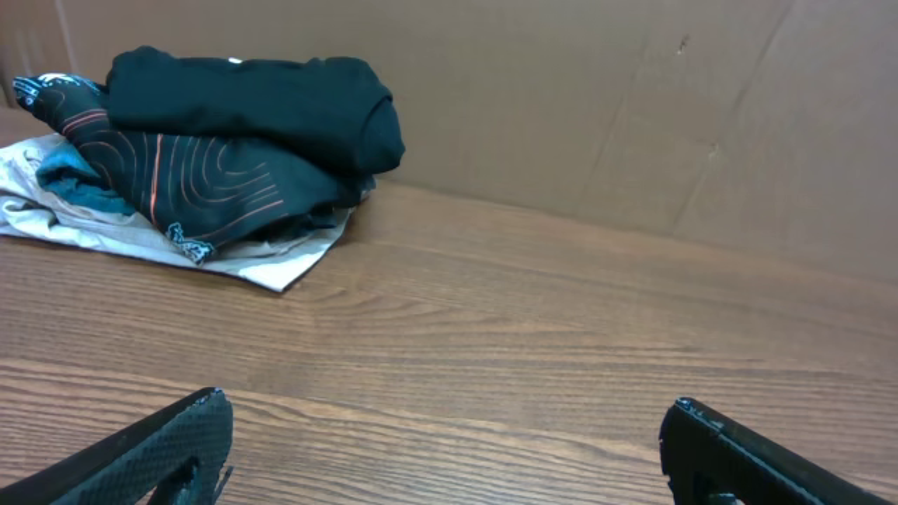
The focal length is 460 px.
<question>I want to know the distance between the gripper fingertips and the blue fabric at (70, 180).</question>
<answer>approximately 396 mm</answer>
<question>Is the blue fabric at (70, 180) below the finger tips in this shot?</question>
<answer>no</answer>
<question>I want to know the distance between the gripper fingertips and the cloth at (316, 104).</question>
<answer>approximately 351 mm</answer>
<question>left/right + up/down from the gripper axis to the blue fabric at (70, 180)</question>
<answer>left by 292 mm, down by 30 mm</answer>
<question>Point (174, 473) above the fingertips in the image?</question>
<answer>no</answer>
